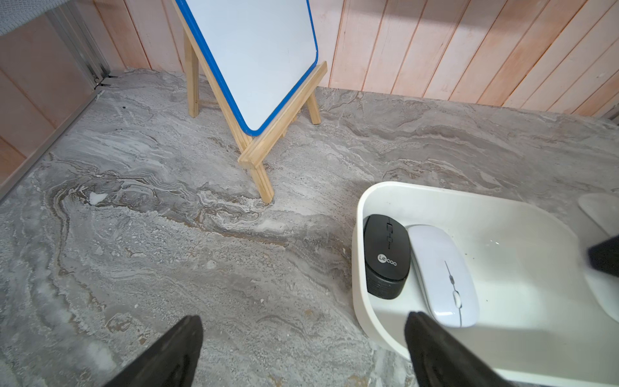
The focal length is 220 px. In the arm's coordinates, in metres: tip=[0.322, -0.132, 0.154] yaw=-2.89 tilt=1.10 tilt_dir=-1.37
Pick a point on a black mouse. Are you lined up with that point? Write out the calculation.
Black mouse: at (385, 235)
Spot straight below the gripper: (290, 345)
Gap right in the picture ≈ 0.106 m
Gap up in the picture ≈ 0.099 m
Picture right, in the arm's axes = (cos(yaw), sin(yaw)) = (cos(-2.89), sin(-2.89)) = (-0.969, -0.249)
Picture up, in the arm's axes = (-sin(yaw), cos(yaw)) = (0.249, -0.969)
Move = gap right × picture right + gap up × picture up = 0.106 × (-0.969, -0.249) + 0.099 × (0.249, -0.969) = (-0.078, -0.122) m
Goal = tip + move = (0.322, -0.132) + (-0.078, -0.122) = (0.244, -0.254) m
Length of the move = √((-0.078)² + (-0.122)²) = 0.145 m
Lined up (within 0.02 m)? 0.145 ≥ 0.02, so no
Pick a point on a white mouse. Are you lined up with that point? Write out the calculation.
White mouse: at (441, 269)
Spot straight below the gripper: (290, 345)
Gap right in the picture ≈ 0.164 m
Gap up in the picture ≈ 0.065 m
Picture right, in the arm's axes = (cos(yaw), sin(yaw)) = (cos(-2.89), sin(-2.89)) = (-0.969, -0.249)
Picture up, in the arm's axes = (-sin(yaw), cos(yaw)) = (0.249, -0.969)
Move = gap right × picture right + gap up × picture up = 0.164 × (-0.969, -0.249) + 0.065 × (0.249, -0.969) = (-0.143, -0.104) m
Goal = tip + move = (0.322, -0.132) + (-0.143, -0.104) = (0.179, -0.236) m
Length of the move = √((-0.143)² + (-0.104)²) = 0.177 m
Lined up (within 0.02 m)? 0.177 ≥ 0.02, so no
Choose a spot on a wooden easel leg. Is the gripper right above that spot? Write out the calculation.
Wooden easel leg: at (192, 85)
Spot straight below the gripper: (290, 345)
Gap right in the picture ≈ -0.159 m
Gap up in the picture ≈ 0.301 m
Picture right, in the arm's axes = (cos(yaw), sin(yaw)) = (cos(-2.89), sin(-2.89)) = (-0.969, -0.249)
Picture up, in the arm's axes = (-sin(yaw), cos(yaw)) = (0.249, -0.969)
Move = gap right × picture right + gap up × picture up = -0.159 × (-0.969, -0.249) + 0.301 × (0.249, -0.969) = (0.229, -0.252) m
Goal = tip + move = (0.322, -0.132) + (0.229, -0.252) = (0.551, -0.384) m
Length of the move = √(0.229² + (-0.252)²) = 0.341 m
Lined up (within 0.02 m)? 0.341 ≥ 0.02, so no
